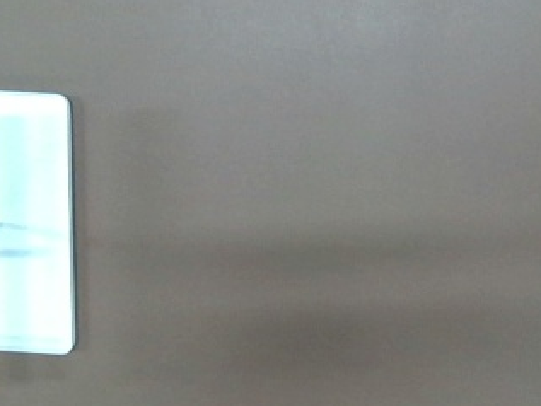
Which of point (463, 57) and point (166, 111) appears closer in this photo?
point (463, 57)

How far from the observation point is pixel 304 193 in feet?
1.915

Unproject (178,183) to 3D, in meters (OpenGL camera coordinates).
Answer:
(-0.080, 0.017, -0.596)

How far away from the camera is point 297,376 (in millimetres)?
614

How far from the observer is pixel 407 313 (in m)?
0.591

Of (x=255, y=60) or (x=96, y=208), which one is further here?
(x=96, y=208)

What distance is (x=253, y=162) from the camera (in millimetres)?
585

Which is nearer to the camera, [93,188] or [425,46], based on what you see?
[425,46]

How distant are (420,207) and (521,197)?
0.089 meters

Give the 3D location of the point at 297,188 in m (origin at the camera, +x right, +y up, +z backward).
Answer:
(0.025, 0.013, -0.584)

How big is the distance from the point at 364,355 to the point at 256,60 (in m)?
0.281

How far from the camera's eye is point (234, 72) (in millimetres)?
574

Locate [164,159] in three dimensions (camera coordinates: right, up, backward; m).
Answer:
(-0.091, 0.038, -0.594)

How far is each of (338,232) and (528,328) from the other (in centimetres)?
19.3

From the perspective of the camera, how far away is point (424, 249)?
579mm

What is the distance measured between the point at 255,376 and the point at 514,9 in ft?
1.309

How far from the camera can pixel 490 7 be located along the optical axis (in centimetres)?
53.7

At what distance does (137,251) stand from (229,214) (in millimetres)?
91

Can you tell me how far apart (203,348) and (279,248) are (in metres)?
0.119

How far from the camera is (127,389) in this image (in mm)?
636

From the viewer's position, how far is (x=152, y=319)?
24.44 inches
